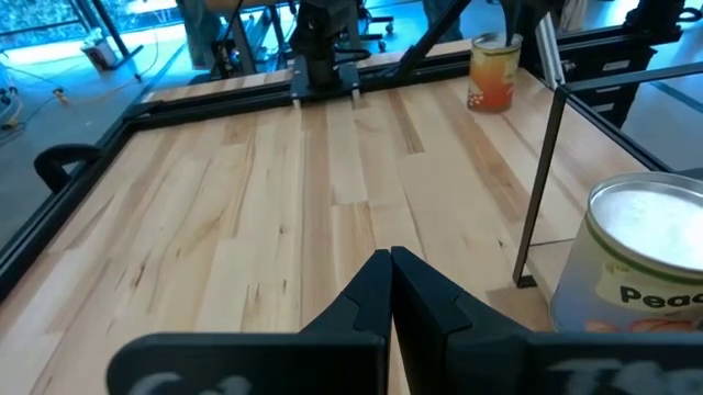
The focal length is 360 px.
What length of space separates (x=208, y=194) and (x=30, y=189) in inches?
90.06

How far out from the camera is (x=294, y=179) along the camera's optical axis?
1.545 ft

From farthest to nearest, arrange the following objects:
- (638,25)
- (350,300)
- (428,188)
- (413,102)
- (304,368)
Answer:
(638,25) > (413,102) > (428,188) > (350,300) > (304,368)

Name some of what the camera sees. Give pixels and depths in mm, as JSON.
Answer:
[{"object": "shelf", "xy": [543, 181], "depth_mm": 236}]

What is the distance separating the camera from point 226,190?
0.47 m

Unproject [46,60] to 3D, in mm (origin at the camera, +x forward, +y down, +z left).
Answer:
(3969, -1580, 3475)

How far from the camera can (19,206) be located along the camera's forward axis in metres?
1.90

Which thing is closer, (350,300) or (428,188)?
(350,300)

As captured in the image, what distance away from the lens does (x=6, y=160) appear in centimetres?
233.3

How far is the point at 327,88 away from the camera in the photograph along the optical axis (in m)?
0.62

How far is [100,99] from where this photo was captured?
116.78 inches

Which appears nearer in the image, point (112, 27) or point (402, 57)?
point (402, 57)

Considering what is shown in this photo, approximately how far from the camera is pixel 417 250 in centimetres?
35.4

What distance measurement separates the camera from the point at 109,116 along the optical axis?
2659 mm

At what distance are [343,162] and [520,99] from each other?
303mm

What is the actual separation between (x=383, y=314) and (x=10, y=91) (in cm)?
461.7

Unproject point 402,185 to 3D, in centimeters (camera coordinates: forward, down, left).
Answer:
(43.2, -1.8, -5.8)

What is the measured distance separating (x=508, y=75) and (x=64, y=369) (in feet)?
1.95
